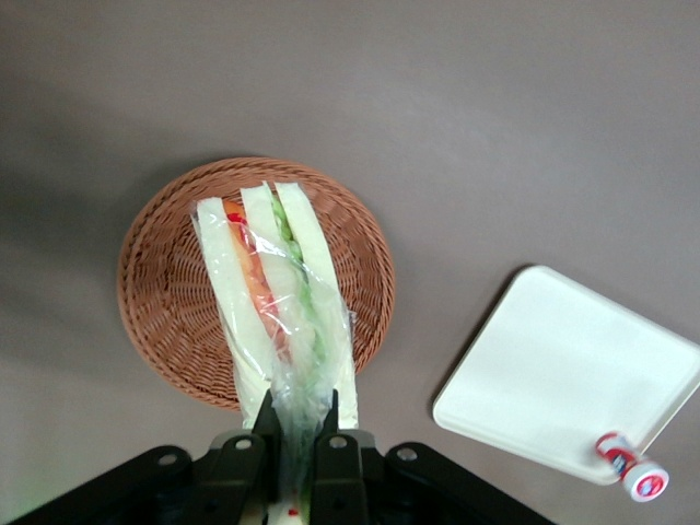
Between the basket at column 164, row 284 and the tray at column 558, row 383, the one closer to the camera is the basket.
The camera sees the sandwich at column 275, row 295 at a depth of 150 millimetres.
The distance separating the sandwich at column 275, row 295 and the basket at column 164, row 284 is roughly 380 millimetres.
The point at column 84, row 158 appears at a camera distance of 437 millimetres.
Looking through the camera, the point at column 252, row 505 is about 98 millimetres away.
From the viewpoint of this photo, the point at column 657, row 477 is 599 millimetres away.
